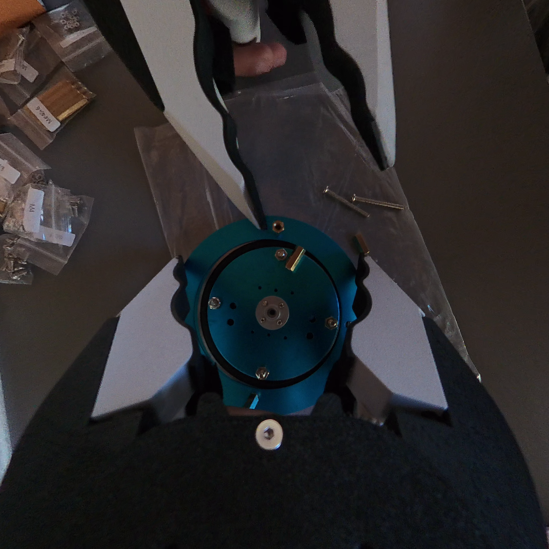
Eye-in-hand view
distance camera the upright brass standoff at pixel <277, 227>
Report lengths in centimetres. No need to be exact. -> Roughly 14 cm.
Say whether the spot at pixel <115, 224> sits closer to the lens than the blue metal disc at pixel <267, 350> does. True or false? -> False.
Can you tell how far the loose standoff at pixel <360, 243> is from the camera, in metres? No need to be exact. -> Roughly 0.16 m.
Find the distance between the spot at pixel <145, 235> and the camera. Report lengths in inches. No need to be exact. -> Roughly 7 in.
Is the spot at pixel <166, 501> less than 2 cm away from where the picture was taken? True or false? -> False.
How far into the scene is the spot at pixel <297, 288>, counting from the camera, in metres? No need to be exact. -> Roughly 0.14 m.
